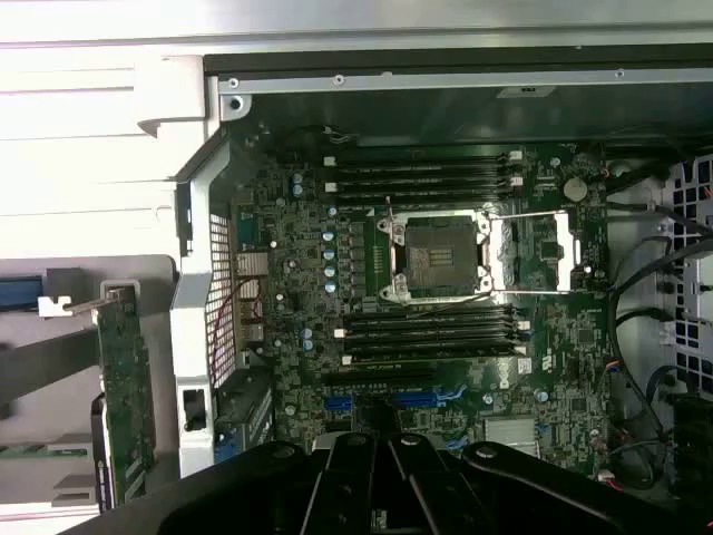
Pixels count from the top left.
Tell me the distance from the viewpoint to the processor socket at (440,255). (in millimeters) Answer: About 358 mm.
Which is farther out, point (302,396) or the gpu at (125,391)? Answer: Point (302,396).
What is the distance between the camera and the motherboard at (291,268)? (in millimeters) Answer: About 355 mm.
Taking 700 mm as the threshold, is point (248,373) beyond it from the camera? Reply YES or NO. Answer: NO.
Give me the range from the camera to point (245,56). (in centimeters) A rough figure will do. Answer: About 20 cm.
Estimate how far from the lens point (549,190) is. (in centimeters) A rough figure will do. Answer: About 36 cm.
